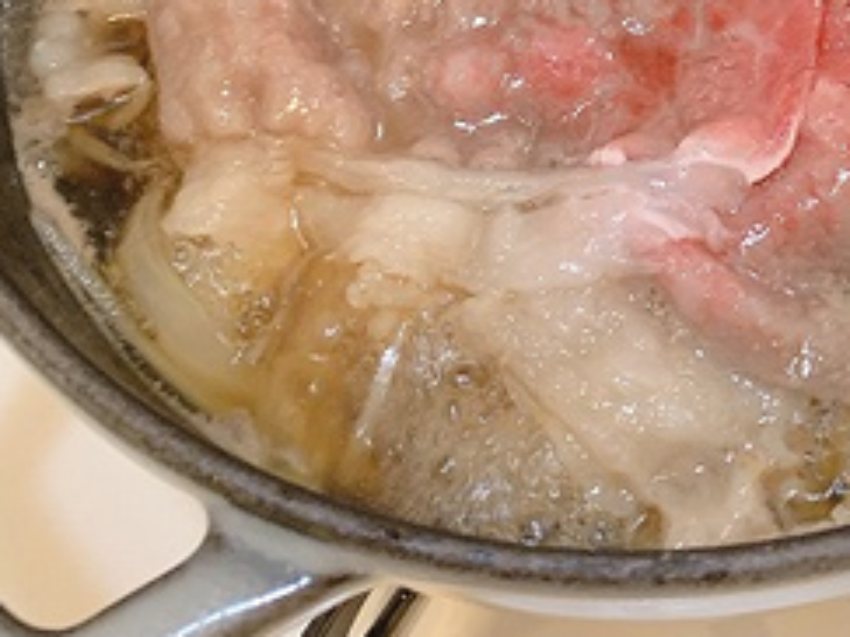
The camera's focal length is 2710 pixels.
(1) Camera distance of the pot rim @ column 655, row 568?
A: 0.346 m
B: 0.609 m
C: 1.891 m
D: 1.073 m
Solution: A
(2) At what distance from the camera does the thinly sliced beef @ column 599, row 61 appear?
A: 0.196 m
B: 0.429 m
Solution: B
